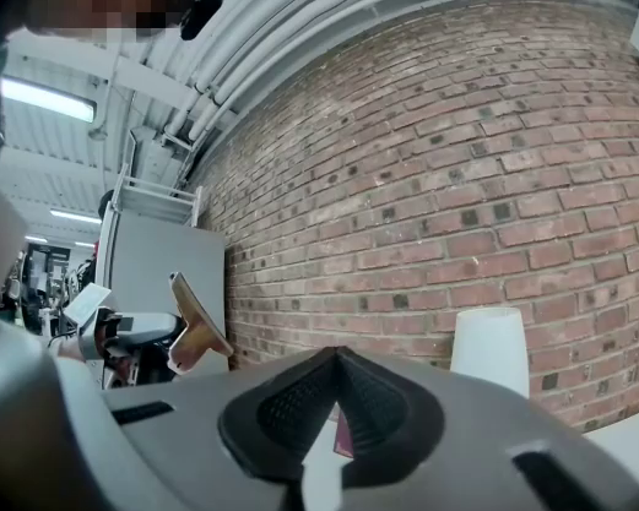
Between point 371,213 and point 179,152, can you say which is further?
point 179,152

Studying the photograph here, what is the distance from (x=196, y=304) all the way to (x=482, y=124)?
0.709m

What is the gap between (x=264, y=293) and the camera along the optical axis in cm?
76.1

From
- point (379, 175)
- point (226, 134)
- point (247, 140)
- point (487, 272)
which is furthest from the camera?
point (226, 134)

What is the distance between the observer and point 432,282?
0.389 metres

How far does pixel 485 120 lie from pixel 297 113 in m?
0.806

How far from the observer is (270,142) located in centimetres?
89.6

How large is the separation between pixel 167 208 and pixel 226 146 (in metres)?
0.680

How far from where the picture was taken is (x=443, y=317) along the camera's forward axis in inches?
14.30

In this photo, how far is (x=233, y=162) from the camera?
1.152m

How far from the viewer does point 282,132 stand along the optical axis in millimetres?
842

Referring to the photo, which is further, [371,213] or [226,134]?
[226,134]

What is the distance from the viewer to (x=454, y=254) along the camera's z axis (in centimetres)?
36.5

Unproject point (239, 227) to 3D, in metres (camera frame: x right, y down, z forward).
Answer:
(-0.424, -0.149, 0.952)

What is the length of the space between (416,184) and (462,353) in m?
0.408

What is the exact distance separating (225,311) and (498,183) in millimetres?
1255

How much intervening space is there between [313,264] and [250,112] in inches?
52.90

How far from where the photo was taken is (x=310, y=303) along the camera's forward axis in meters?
0.605

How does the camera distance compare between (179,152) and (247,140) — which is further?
(179,152)

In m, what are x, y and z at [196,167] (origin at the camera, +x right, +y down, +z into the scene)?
(-1.413, -1.000, 1.832)

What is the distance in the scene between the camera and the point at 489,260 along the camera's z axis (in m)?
0.313

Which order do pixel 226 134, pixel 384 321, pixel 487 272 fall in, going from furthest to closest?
pixel 226 134, pixel 384 321, pixel 487 272

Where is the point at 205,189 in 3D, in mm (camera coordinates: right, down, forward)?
(-998, -572, 1456)
